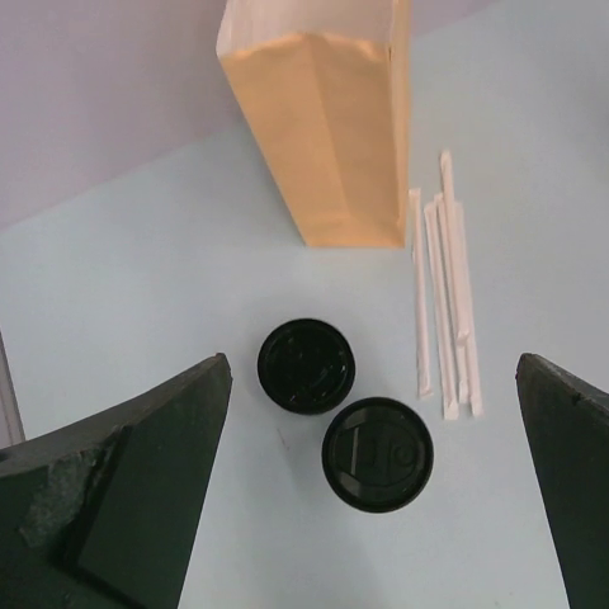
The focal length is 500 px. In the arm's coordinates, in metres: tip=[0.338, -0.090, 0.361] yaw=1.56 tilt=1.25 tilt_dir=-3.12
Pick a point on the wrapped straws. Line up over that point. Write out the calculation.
Wrapped straws: pixel (443, 306)
Where the gripper would land: (405, 447)
Offset right in the picture: about 0.039 m
Offset up in the picture: about 0.151 m
Picture right, in the arm's axes = (cos(yaw), sin(yaw)) = (cos(1.56), sin(1.56)) = (0.011, 1.000)
Picture up, in the arm's axes = (-sin(yaw), cos(yaw)) = (-1.000, 0.011)
Move = offset right * picture right + offset up * picture up = 0.039 * (0.011, 1.000) + 0.151 * (-1.000, 0.011) = (-0.151, 0.041) m
Goal = tip + move = (0.338, -0.090) + (-0.151, 0.041) = (0.187, -0.049) m
Length of the move = sqrt((-0.151)^2 + 0.041^2) = 0.156 m
Lined up before moving (within 0.02 m)? 0.156 >= 0.02, so no
